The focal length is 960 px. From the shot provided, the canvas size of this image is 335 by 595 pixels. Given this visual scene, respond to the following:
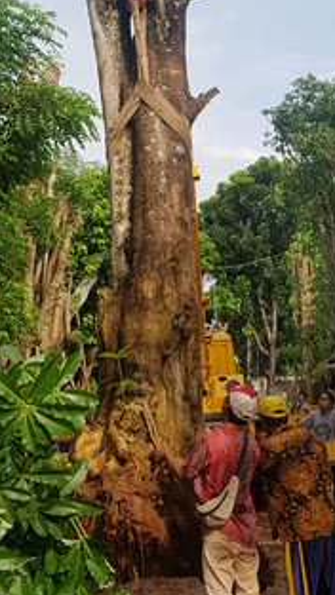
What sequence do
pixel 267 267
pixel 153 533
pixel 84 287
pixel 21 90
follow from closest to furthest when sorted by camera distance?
pixel 153 533
pixel 21 90
pixel 84 287
pixel 267 267

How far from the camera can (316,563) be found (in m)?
5.72

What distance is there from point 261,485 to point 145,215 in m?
2.49

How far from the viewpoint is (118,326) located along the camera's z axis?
7302 mm

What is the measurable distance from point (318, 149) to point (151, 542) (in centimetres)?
1556

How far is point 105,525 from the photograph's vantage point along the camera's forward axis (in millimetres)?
6635

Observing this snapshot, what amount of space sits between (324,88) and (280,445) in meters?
17.1

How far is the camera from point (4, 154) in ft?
44.9

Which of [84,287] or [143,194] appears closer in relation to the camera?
[143,194]

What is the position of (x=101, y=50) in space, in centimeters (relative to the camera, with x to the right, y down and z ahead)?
(-56, -208, 794)

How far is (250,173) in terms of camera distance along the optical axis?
95.8 ft

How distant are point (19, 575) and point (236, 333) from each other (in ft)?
100

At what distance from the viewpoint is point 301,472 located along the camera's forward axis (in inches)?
226

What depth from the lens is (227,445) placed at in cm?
565

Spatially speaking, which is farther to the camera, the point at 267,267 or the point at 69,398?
the point at 267,267

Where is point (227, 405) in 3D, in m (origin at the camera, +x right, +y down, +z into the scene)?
(0.36, 0.63, 5.80)

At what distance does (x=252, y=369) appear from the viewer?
34.8 metres

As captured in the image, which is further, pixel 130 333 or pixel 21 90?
pixel 21 90

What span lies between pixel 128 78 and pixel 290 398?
21.8m

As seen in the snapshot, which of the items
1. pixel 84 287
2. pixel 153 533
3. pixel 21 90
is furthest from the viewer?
pixel 84 287

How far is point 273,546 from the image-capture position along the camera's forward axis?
9.61 metres

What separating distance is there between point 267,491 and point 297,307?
2175cm

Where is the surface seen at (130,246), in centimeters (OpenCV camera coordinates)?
(-29, -41, 756)
